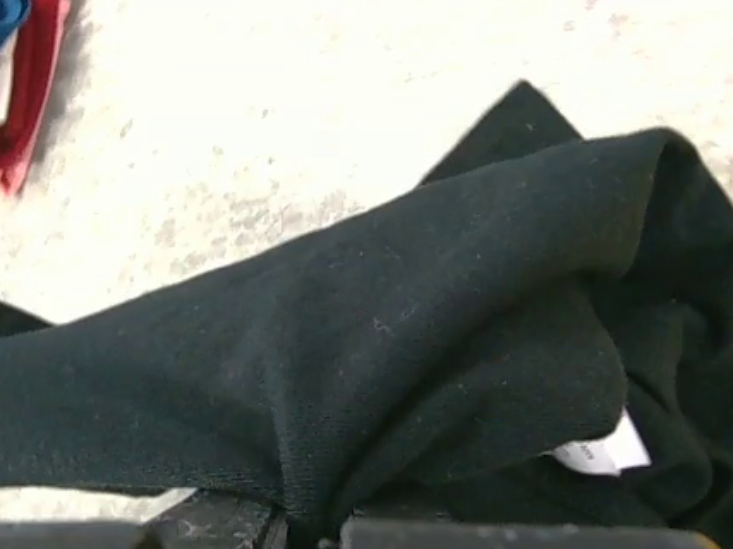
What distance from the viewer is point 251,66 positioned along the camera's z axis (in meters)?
0.523

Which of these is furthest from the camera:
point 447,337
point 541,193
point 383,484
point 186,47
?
point 186,47

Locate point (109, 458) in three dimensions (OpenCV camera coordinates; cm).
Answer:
(-4.5, 3.2, 11.4)

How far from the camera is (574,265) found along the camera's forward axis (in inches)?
5.15

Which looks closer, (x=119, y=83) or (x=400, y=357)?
(x=400, y=357)

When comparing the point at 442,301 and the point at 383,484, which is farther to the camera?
the point at 442,301

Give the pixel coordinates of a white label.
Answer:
[598,455]

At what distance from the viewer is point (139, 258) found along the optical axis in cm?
55.1

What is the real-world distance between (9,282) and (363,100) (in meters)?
0.388

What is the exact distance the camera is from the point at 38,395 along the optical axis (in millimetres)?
123

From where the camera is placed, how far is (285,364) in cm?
11.0

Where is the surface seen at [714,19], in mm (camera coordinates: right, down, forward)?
(189, -138, 376)

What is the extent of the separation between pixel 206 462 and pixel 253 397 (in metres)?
0.013

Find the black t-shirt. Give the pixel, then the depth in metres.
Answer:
(375, 357), 0.108 metres

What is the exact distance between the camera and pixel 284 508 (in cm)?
8.3

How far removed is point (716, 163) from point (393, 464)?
33.6 cm

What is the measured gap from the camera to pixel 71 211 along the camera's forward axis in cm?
59.7

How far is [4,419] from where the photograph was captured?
0.397ft

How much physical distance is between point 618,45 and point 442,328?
345mm
